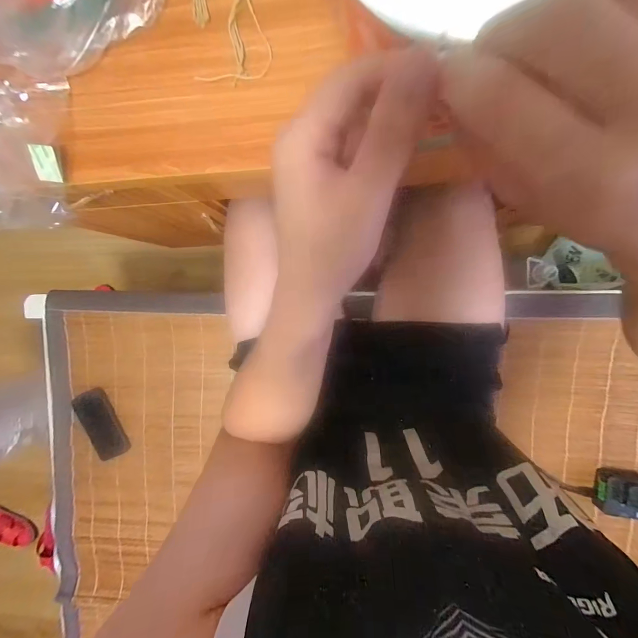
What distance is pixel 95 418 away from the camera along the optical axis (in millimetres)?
677

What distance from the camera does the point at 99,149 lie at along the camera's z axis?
0.291 meters

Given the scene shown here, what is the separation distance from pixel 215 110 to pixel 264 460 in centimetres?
32.7

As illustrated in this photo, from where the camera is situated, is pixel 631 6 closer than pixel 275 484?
Yes

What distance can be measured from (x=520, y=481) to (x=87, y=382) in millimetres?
772

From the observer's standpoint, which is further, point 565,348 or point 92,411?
point 92,411

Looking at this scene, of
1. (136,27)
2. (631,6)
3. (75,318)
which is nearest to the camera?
(631,6)

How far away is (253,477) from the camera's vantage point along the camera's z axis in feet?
0.993

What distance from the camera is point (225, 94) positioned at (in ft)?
0.892

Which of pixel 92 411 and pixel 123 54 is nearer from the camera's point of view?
pixel 123 54

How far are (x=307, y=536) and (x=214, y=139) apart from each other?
336mm

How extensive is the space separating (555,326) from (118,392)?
2.844ft

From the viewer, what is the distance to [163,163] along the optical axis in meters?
0.288

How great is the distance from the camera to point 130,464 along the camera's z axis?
70.0 cm

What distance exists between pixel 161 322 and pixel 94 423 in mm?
271

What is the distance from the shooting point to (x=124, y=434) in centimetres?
68.7

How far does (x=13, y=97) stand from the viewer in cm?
27.4

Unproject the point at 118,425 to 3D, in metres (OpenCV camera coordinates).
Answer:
(-0.427, 0.225, 0.684)

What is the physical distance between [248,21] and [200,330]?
1.653 ft

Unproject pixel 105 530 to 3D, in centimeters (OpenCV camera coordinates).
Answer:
(-46.7, 45.9, 70.7)

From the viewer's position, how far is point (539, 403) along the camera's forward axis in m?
0.610

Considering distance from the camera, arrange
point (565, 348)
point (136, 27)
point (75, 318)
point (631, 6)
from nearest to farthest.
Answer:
point (631, 6) → point (136, 27) → point (565, 348) → point (75, 318)

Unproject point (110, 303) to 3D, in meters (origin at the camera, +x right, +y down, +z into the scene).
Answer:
(-0.495, -0.038, 0.755)
